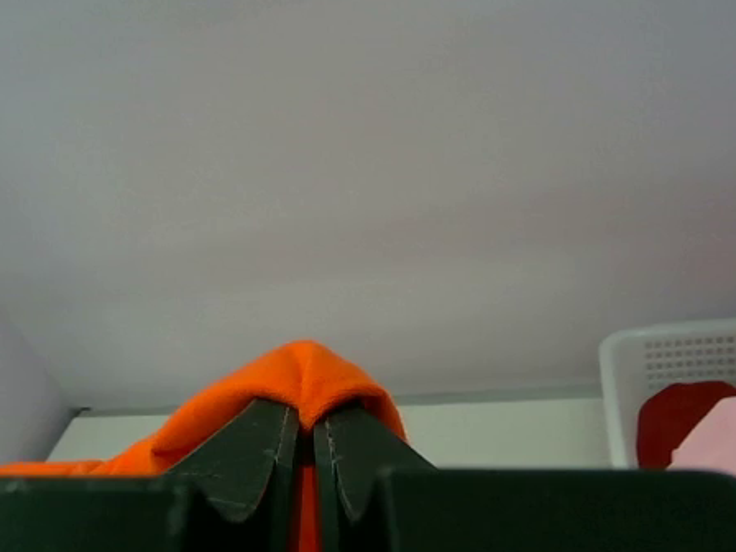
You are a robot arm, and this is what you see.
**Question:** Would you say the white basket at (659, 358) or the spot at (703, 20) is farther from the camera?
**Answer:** The white basket at (659, 358).

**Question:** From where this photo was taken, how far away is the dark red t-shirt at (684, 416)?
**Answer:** 71.2 cm.

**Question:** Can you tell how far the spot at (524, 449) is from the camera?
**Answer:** 81.2 cm.

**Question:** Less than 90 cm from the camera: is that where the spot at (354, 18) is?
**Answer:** Yes.

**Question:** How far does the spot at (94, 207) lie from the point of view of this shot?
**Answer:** 83.2 cm.

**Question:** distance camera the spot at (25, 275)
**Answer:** 93.0 cm.

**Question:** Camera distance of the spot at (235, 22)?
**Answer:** 65.7 cm.

